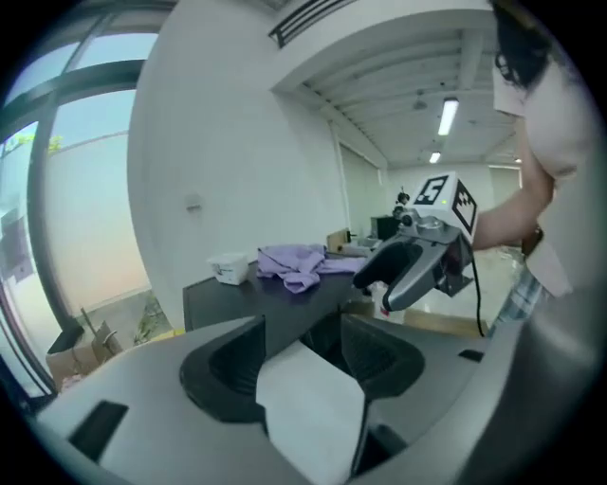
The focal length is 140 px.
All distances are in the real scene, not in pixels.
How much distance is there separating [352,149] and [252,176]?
2.624 m

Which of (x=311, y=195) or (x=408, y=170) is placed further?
(x=408, y=170)

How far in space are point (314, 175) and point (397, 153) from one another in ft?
14.105

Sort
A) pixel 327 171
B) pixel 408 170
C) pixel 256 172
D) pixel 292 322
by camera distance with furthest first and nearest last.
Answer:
pixel 408 170
pixel 327 171
pixel 256 172
pixel 292 322

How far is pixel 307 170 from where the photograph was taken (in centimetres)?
151.1

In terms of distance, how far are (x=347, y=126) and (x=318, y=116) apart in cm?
88.0

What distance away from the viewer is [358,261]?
0.440 metres

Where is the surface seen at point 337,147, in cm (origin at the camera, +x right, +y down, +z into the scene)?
(55.1, -153.7, 194.6)

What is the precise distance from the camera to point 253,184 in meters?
1.053

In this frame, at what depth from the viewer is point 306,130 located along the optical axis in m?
1.460

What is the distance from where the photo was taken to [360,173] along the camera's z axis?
10.215 feet

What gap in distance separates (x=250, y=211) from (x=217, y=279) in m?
0.691

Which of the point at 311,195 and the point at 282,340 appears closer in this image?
the point at 282,340

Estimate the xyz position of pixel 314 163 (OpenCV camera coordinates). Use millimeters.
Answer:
(152, -998, 1594)

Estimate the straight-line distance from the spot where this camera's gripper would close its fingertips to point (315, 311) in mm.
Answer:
205

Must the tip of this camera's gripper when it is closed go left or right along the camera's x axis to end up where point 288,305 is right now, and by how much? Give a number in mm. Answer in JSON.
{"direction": "left", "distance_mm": 39}

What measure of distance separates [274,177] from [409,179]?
223.52 inches

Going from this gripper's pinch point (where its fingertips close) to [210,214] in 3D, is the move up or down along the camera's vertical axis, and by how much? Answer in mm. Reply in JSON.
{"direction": "up", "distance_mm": 257}

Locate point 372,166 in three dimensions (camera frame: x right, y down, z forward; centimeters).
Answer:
(222.2, -250.6, 391.7)

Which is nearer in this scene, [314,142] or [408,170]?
[314,142]

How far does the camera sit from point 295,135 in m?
1.334

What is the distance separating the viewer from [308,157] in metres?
1.513

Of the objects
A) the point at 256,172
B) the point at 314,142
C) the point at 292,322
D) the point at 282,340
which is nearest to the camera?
the point at 282,340

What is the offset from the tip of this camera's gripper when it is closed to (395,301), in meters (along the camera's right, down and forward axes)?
(0.085, 0.003, 0.013)

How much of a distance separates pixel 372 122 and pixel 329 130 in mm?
1191

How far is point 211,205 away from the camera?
0.843 metres

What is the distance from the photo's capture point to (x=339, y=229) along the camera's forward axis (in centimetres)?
207.1
